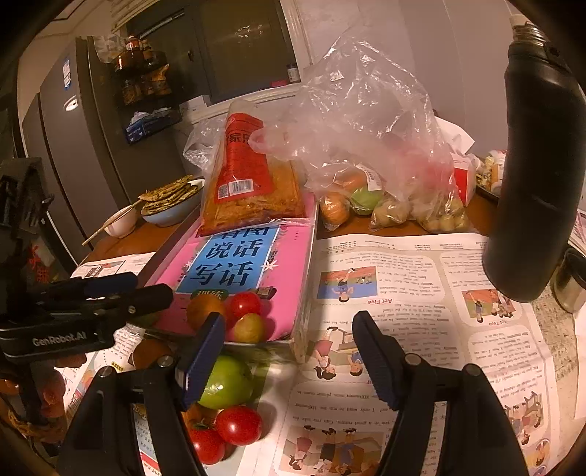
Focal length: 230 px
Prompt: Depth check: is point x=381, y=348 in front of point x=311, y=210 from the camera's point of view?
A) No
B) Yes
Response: B

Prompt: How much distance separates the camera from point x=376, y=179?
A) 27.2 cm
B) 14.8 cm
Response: A

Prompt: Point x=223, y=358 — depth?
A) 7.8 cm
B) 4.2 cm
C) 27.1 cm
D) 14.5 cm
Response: D

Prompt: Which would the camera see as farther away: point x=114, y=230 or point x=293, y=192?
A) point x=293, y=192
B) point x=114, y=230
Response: B

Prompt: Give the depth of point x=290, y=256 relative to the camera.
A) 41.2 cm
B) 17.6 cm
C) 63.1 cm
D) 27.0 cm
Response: D

